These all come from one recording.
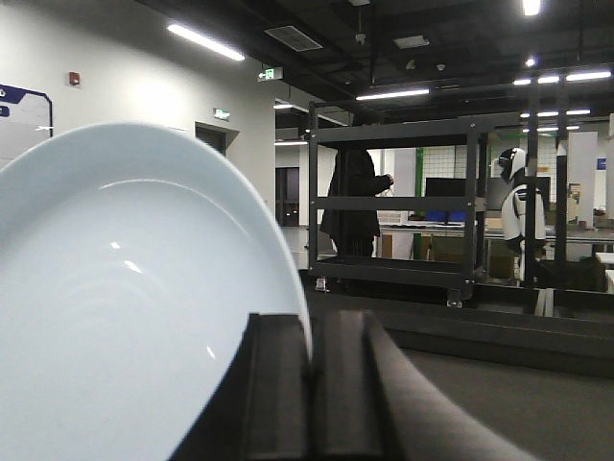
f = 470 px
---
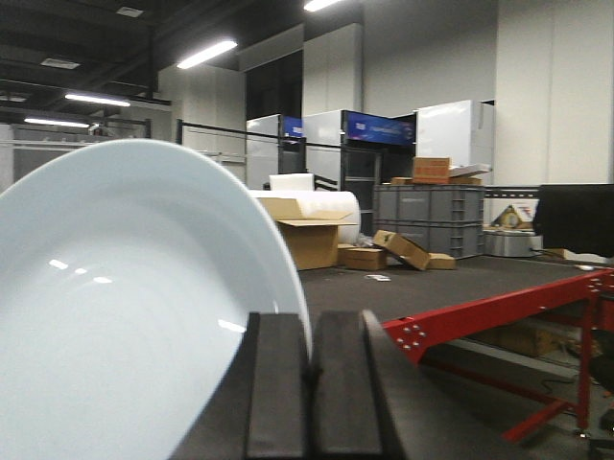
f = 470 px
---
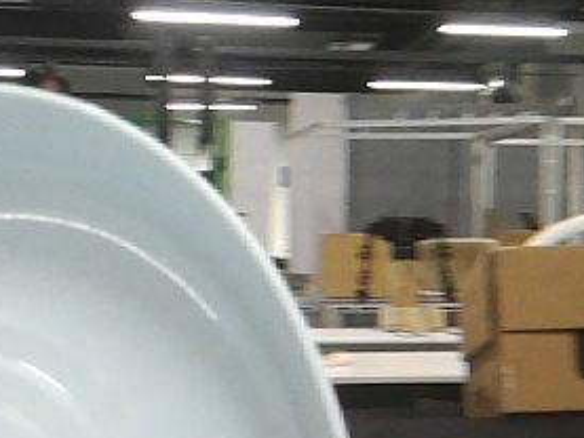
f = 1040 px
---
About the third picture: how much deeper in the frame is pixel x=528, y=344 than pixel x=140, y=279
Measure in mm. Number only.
1307
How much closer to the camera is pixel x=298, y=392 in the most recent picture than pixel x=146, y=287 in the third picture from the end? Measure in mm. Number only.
23
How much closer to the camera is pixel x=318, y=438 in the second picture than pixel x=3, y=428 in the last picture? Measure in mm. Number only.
92
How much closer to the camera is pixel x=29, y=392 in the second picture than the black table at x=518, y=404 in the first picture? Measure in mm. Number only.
720
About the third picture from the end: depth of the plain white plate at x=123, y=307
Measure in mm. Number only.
170
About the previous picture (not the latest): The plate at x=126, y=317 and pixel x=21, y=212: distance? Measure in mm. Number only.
57
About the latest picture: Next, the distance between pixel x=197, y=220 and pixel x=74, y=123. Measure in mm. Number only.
27
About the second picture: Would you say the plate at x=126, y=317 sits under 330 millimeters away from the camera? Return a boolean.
true
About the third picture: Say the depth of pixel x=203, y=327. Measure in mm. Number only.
167
